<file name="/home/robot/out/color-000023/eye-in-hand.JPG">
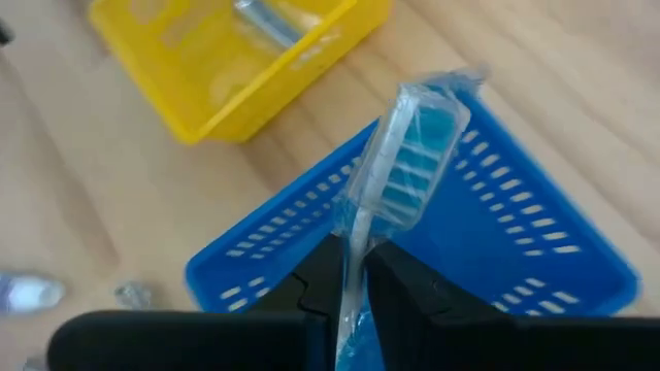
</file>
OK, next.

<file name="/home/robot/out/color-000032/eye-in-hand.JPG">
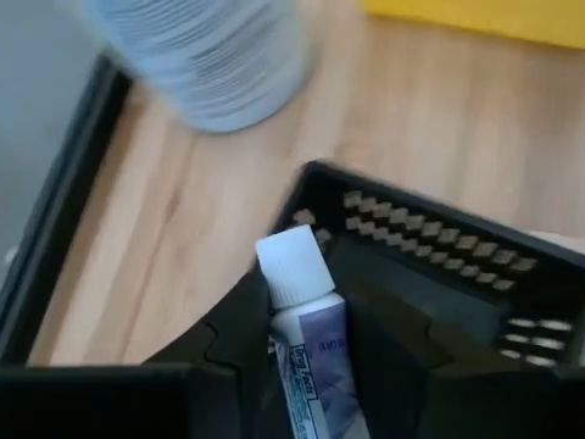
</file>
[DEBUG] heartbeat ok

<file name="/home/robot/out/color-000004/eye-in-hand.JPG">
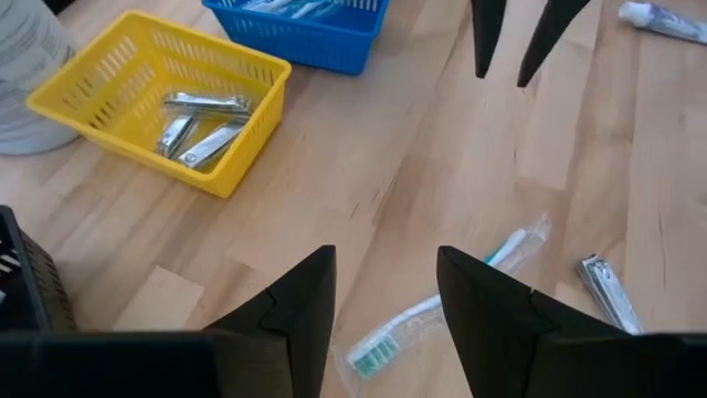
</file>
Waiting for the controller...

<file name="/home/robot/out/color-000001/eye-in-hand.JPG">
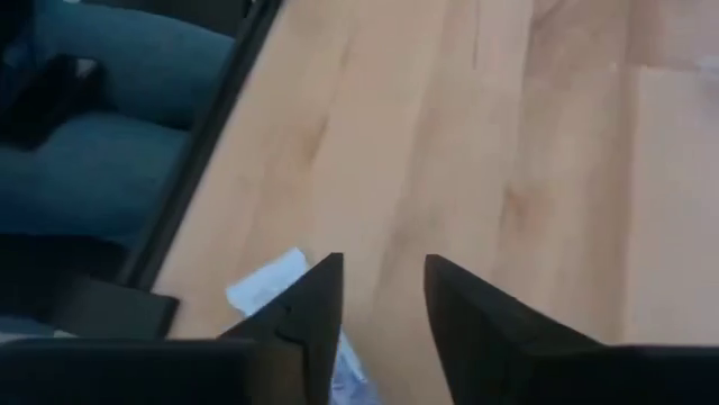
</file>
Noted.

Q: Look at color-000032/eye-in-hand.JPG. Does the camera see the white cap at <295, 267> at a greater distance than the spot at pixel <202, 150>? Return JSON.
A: {"estimate": false}
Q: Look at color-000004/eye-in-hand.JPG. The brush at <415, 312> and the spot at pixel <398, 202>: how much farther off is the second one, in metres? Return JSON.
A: {"estimate_m": 0.043}
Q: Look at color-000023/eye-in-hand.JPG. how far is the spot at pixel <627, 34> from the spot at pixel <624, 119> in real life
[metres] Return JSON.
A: {"estimate_m": 0.049}
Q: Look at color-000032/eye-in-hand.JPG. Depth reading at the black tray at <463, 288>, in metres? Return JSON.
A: {"estimate_m": 0.183}
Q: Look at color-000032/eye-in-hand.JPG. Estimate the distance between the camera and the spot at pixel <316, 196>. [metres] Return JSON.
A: {"estimate_m": 0.169}
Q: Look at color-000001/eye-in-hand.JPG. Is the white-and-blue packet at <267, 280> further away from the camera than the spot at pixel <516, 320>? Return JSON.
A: {"estimate": true}
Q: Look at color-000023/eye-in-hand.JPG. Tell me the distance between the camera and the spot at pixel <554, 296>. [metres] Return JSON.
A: {"estimate_m": 0.146}
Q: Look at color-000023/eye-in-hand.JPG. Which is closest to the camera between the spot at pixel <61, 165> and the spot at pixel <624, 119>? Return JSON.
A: {"estimate": "spot at pixel <624, 119>"}
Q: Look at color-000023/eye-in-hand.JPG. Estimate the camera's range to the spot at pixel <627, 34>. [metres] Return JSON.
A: {"estimate_m": 0.186}
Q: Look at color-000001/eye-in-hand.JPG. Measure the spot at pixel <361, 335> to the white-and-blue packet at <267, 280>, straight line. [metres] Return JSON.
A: {"estimate_m": 0.048}
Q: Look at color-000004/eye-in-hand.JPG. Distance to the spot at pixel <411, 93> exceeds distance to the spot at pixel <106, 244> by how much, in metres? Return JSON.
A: {"estimate_m": 0.076}
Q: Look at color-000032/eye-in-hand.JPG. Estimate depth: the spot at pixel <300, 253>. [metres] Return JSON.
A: {"estimate_m": 0.099}
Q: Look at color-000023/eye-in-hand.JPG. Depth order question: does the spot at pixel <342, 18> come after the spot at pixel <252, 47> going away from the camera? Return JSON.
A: {"estimate": false}
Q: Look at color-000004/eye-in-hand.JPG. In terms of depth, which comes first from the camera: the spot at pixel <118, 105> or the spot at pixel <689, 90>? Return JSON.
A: {"estimate": "spot at pixel <118, 105>"}
